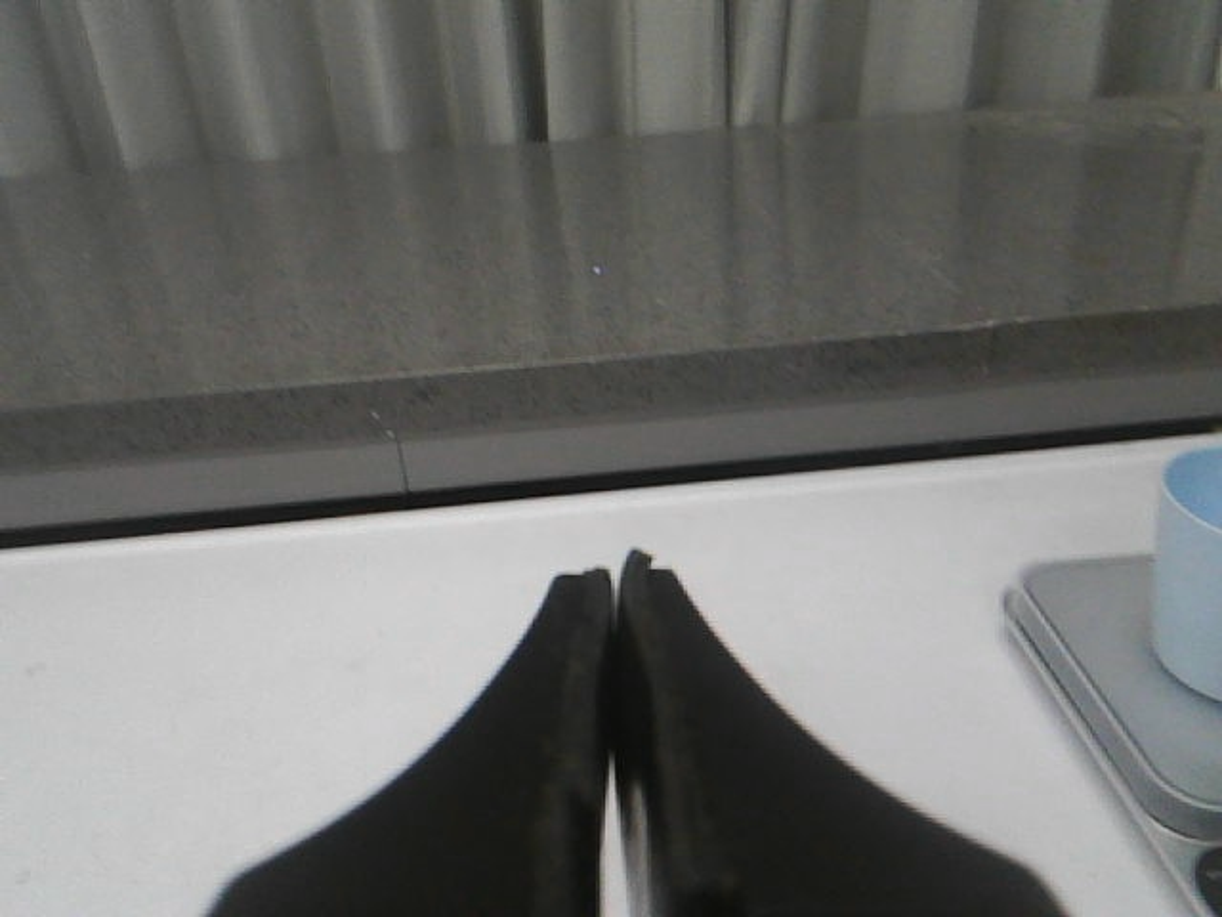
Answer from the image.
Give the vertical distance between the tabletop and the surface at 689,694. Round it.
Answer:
The surface at 689,694 is 10 inches above the tabletop.
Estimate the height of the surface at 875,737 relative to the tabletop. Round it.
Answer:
Relative to the tabletop, the height of the surface at 875,737 is 0 inches.
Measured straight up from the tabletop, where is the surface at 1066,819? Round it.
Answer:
Relative to the tabletop, the height of the surface at 1066,819 is 0 inches.
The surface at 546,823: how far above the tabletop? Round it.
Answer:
Relative to the tabletop, the height of the surface at 546,823 is 11 inches.
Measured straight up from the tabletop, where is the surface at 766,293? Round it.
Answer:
Measured up from the tabletop, the surface at 766,293 is at 4 inches.
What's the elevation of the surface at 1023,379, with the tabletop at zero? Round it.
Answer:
Measured up from the tabletop, the surface at 1023,379 is at 2 inches.
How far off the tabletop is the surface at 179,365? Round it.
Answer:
Measured up from the tabletop, the surface at 179,365 is at 4 inches.
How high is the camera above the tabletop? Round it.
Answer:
The lens's height over the tabletop is 13 inches.
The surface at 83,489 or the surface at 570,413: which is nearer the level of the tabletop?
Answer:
The one that's lower is the surface at 83,489.
